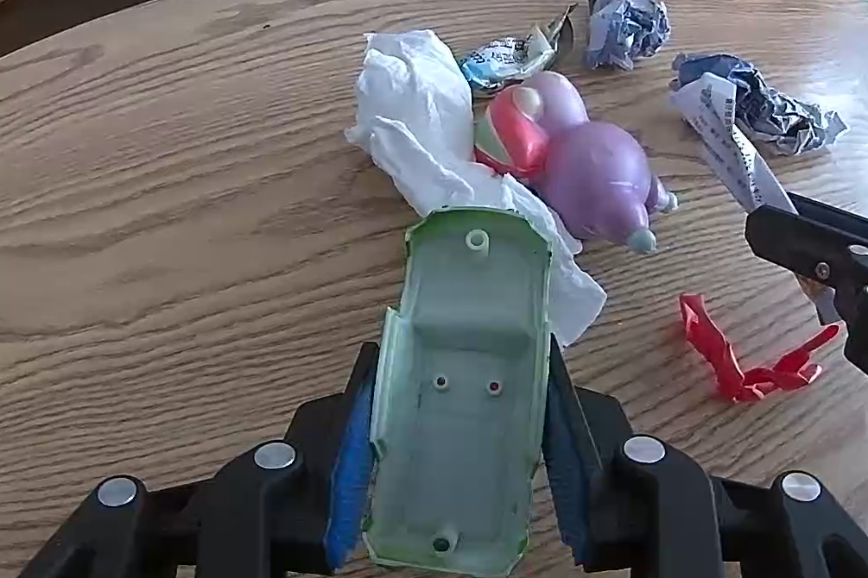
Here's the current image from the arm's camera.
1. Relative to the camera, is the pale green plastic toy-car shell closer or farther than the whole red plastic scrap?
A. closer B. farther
A
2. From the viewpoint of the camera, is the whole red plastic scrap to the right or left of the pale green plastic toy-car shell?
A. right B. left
A
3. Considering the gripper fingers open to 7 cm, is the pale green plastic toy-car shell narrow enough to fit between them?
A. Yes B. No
A
